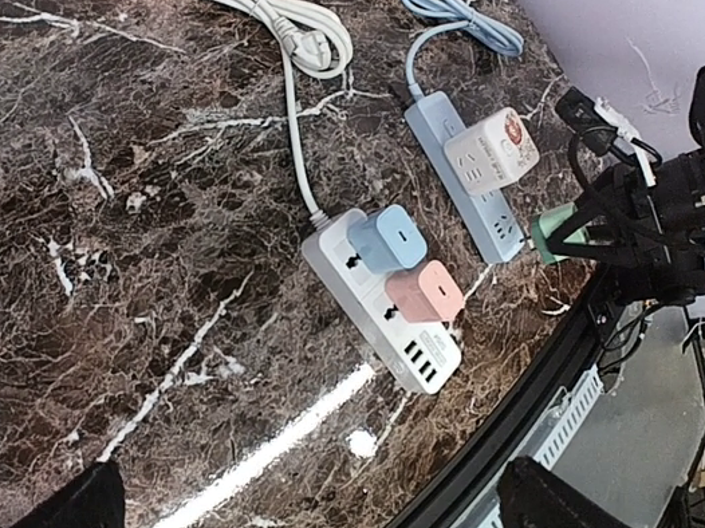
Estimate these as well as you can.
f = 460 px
How far are the fingers' ends from the light-blue power strip? ~370 millimetres
Along the approach axis only, how far from the fingertips to the pink plug at (426, 294)? ~205 millimetres
How far is the fingertip position from the blue plug at (388, 240)? ~222 millimetres
